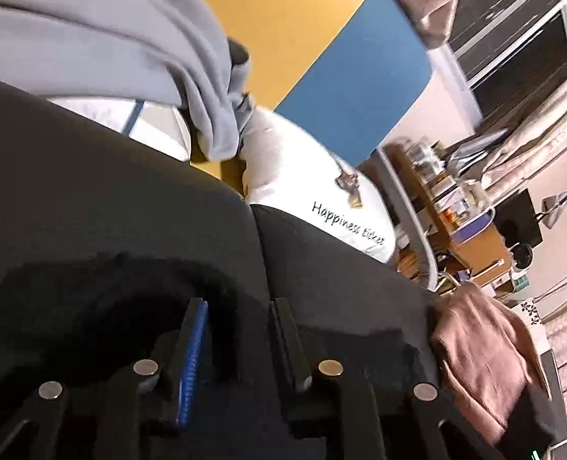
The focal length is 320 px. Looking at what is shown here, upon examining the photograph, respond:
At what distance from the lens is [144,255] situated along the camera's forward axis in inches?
6.34

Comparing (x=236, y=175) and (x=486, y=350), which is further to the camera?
(x=236, y=175)

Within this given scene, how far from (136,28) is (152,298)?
1.317ft

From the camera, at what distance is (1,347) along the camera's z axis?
0.266ft

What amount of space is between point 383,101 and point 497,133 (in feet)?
3.31

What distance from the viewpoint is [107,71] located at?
314 millimetres

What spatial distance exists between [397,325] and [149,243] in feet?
1.02

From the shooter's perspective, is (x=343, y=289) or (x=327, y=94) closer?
(x=343, y=289)

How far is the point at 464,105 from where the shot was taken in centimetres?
132.3

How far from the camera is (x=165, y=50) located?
0.38 metres

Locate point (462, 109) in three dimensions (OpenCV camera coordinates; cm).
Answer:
(92.6, -58.7, 134.2)

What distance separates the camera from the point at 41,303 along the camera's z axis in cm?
10.5

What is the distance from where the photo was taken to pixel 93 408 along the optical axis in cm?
5.8

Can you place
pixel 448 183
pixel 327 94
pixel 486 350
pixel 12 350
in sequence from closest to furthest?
pixel 12 350
pixel 486 350
pixel 327 94
pixel 448 183

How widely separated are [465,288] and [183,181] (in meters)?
0.50

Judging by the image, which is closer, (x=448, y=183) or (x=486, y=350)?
(x=486, y=350)

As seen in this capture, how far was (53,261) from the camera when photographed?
4.67 inches

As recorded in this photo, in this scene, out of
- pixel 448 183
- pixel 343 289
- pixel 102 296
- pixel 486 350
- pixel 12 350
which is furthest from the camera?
pixel 448 183

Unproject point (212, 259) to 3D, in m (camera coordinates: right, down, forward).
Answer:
(-0.045, 0.019, 0.199)

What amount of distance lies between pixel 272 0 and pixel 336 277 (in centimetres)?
60.0

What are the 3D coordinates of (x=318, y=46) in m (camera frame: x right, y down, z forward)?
(0.098, -0.440, 0.675)

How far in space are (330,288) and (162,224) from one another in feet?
0.56

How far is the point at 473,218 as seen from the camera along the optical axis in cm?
144.3
